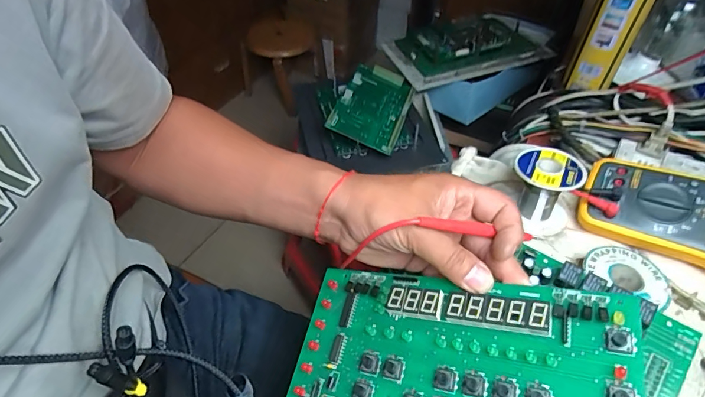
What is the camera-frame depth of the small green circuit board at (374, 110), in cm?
73.7
